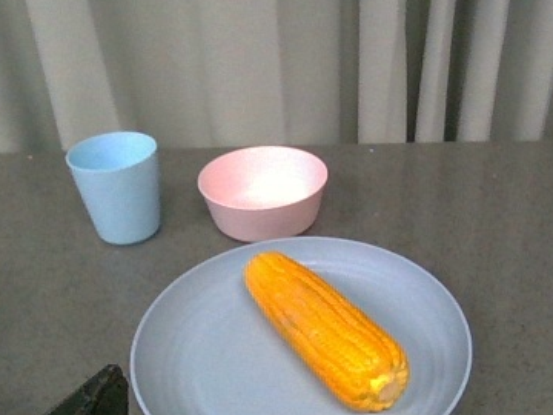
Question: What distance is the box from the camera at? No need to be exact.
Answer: box not visible

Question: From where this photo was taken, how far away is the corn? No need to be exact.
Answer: 382 millimeters

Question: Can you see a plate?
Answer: yep

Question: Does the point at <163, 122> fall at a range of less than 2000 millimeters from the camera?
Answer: yep

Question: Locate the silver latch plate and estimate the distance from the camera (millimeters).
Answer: no silver latch plate visible

